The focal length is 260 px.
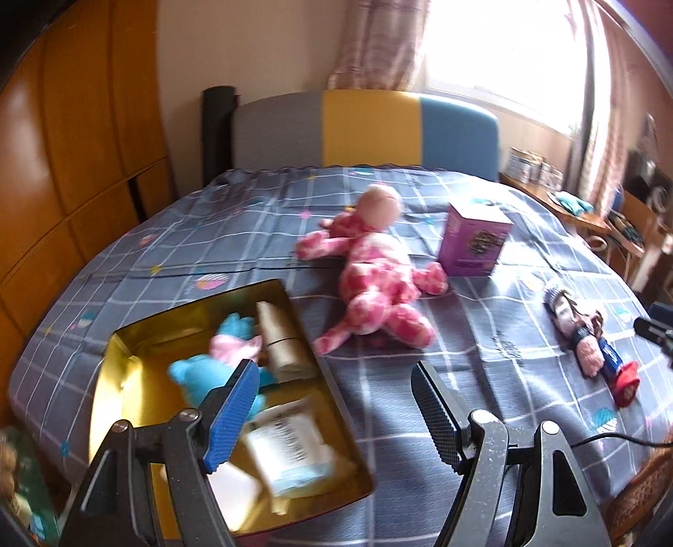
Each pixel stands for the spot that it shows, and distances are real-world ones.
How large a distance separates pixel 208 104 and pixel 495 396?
1344 mm

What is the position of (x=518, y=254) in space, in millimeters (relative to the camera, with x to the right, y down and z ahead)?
(427, -91, 482)

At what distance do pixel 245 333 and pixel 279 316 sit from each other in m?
0.05

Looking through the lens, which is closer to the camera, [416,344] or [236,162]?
[416,344]

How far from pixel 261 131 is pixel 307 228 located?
0.63m

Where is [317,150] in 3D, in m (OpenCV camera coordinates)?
(-0.062, -0.541, 0.872)

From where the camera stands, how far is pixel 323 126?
829 millimetres

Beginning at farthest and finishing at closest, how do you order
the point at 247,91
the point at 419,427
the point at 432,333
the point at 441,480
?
the point at 247,91 → the point at 432,333 → the point at 419,427 → the point at 441,480

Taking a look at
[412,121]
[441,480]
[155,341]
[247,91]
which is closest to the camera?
[441,480]

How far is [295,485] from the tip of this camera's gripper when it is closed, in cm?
12.6

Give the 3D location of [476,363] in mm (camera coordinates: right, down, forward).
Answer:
(176, 86, 277)

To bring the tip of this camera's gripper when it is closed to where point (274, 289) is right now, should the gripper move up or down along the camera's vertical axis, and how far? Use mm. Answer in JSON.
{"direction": "up", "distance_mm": 40}

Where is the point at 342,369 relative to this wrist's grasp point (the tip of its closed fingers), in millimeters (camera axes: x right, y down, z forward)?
(9, 51, 152)

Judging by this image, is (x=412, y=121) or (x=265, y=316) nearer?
(x=265, y=316)

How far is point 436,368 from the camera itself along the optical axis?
277 millimetres

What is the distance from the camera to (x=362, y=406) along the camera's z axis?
245 mm

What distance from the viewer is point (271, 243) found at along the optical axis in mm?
498

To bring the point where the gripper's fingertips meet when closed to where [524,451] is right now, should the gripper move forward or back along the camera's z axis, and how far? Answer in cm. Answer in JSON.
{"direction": "back", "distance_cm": 7.5}

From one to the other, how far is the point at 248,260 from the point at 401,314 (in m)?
0.30

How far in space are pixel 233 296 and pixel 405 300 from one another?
0.22 meters

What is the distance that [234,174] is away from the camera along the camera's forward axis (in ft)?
2.94

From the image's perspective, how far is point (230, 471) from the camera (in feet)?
0.59

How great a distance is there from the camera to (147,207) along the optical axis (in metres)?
0.93

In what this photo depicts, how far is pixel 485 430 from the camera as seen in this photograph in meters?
0.06

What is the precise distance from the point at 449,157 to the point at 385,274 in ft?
2.79

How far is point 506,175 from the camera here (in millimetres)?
1044

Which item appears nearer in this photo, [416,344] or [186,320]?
[416,344]
